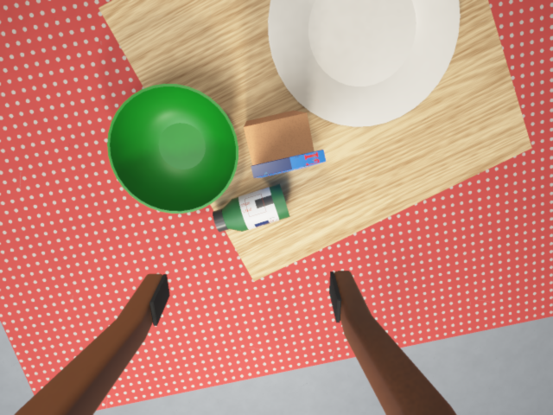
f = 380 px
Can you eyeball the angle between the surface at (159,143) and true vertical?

85 degrees

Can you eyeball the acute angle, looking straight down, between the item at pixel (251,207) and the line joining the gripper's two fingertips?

16 degrees

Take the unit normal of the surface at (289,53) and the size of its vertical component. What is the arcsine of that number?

82 degrees

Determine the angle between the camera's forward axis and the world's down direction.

16 degrees

